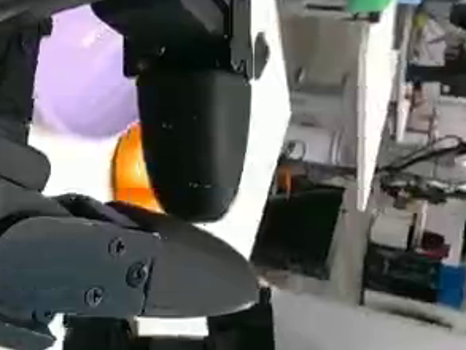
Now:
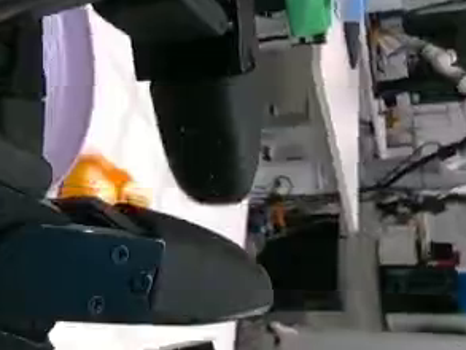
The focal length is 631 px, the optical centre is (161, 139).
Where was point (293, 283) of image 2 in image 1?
[285, 246]
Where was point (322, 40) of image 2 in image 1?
[375, 18]
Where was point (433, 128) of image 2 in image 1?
[452, 119]
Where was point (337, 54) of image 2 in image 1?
[386, 36]
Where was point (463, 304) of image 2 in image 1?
[441, 295]
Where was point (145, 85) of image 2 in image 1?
hidden
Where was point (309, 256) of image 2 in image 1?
[306, 222]
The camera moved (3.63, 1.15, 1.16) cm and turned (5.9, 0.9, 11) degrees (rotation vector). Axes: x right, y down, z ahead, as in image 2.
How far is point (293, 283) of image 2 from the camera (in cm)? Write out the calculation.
Match in image 1: (285, 246)
Lens distortion: small
Without the rotation = (285, 246) rotated by (-5.9, -0.9, -11) degrees = (302, 288)
Parallax in x = 302 - 293 = 9 px, too small to triangulate
Estimated depth ≈ 237.2 cm
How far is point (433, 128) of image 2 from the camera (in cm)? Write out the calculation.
Match in image 1: (452, 119)
Lens distortion: small
Without the rotation = (452, 119) rotated by (-5.9, -0.9, -11) degrees = (437, 130)
Parallax in x = 437 - 433 = 4 px, too small to triangulate
Estimated depth ≈ 317.4 cm
